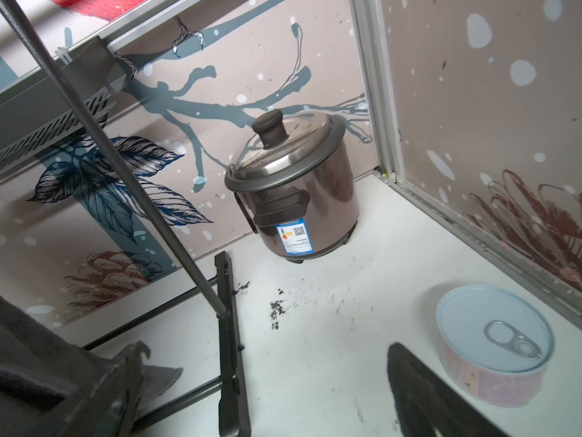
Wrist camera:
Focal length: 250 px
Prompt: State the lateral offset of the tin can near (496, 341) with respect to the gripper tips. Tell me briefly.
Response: Maybe 0.189 m right.

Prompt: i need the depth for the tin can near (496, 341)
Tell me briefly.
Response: The tin can near (496, 341) sits about 0.201 m away.

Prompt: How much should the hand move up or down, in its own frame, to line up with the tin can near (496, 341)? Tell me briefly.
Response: Move 0.088 m down.

